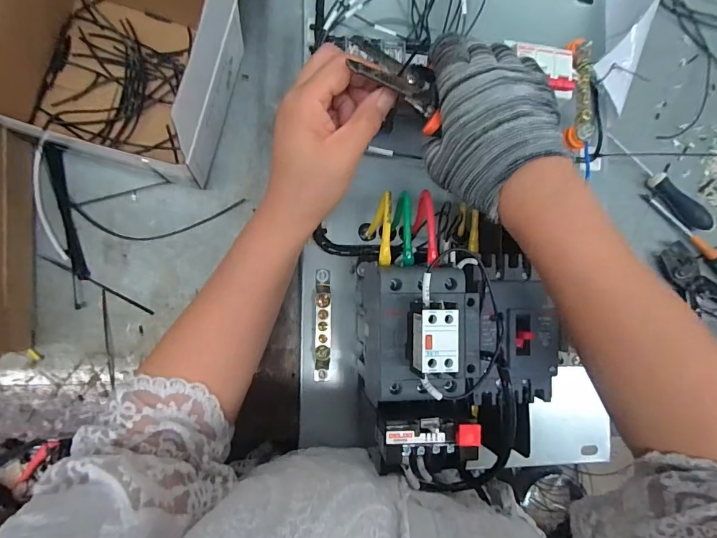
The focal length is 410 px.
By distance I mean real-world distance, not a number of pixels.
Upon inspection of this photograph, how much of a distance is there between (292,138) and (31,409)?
1.084 feet

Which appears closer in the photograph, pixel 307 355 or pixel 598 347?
pixel 598 347

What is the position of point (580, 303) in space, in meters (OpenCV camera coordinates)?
(0.145, 0.023, 0.270)

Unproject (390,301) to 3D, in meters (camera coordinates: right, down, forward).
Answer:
(0.022, 0.023, 0.289)

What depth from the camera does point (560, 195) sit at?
0.265 metres

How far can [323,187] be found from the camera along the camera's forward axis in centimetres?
29.8

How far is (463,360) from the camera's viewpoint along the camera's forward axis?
295 mm

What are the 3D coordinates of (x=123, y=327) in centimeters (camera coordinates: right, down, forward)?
(-21.4, 5.4, 37.1)

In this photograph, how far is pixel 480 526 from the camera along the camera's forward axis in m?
0.220

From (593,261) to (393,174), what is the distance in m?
0.203

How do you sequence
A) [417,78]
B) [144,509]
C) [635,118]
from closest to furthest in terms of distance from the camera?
[144,509], [417,78], [635,118]

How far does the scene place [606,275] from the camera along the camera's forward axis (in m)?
0.267

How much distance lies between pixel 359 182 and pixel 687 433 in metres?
0.314

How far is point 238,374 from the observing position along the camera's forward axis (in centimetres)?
30.7

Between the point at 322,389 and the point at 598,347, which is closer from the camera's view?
the point at 598,347

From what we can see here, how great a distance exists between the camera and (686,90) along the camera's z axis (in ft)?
1.603

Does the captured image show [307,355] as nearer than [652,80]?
Yes

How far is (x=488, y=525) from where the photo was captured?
0.221 meters

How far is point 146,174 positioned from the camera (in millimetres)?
378

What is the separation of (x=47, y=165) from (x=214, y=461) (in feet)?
0.982

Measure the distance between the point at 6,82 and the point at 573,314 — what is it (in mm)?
455

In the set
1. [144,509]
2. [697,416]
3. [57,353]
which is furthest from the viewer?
[57,353]

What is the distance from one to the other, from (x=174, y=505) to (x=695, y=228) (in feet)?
1.891
